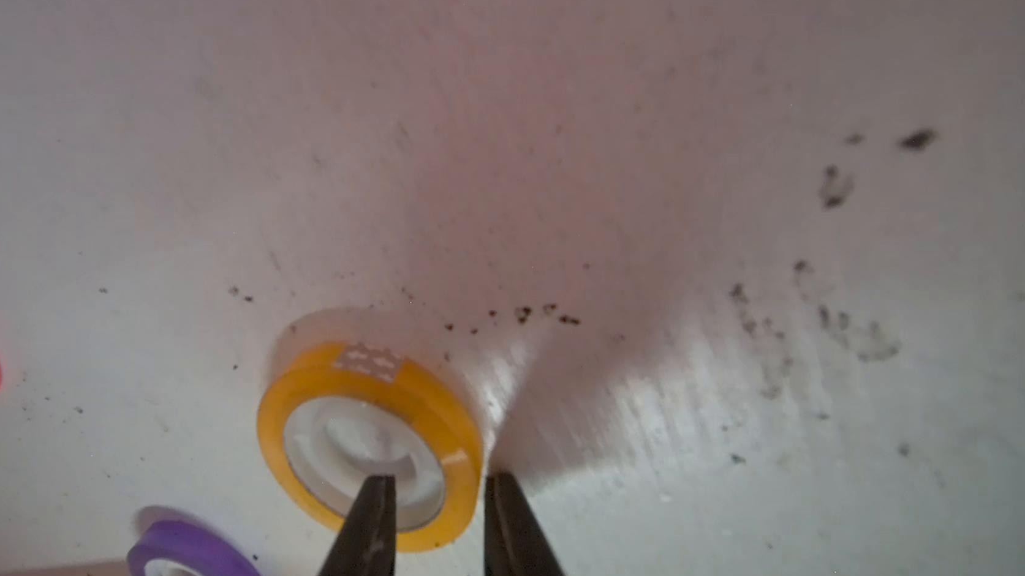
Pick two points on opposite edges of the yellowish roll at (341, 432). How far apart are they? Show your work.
Real size ≈ 5.4 cm
Endpoints: (259, 406), (480, 478)
Apparent size = √((480 − 259)² + (478 − 406)²) = 232 px
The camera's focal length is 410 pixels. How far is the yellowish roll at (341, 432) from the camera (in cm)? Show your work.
Depth = focal length × real size / apparent size = 410 × 5.4 / 232 = 9.5 cm
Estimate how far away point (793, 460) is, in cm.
7.4
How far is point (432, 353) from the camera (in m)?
0.086
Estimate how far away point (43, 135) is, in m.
0.090
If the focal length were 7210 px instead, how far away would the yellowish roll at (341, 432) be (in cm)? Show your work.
Depth = focal length × real size / apparent size = 7210 × 5.4 / 232 = 167.8 cm
